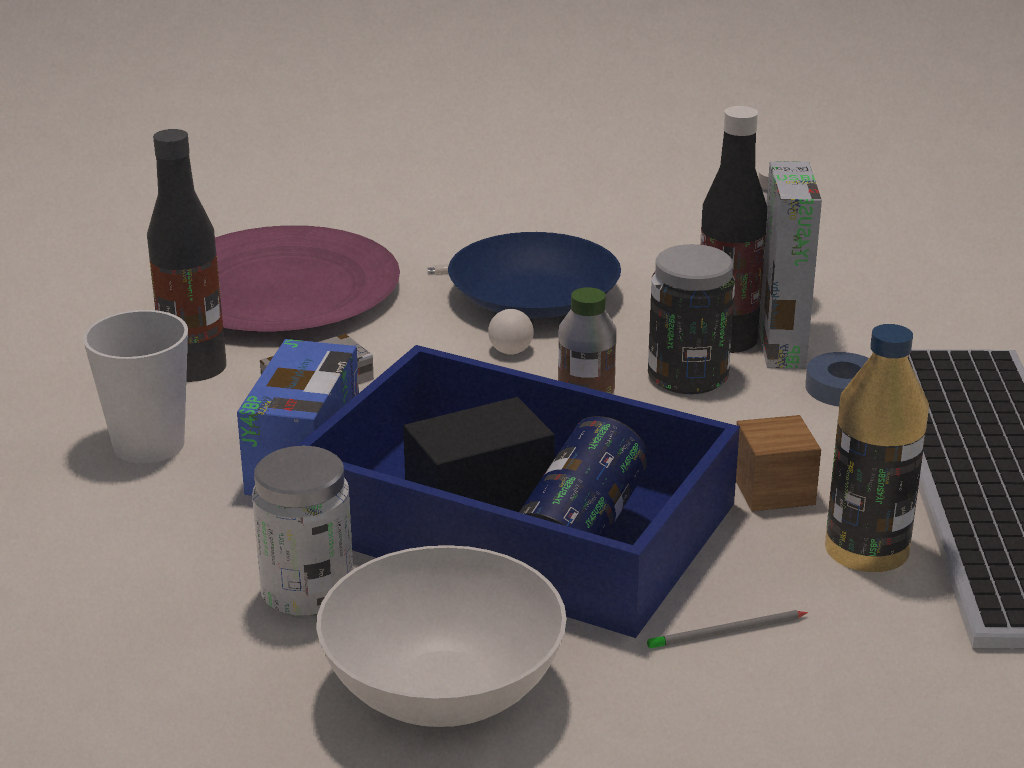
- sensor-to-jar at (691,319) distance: 1.58 metres
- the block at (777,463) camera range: 1.44 metres
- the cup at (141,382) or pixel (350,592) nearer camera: pixel (350,592)
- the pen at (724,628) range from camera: 1.31 metres
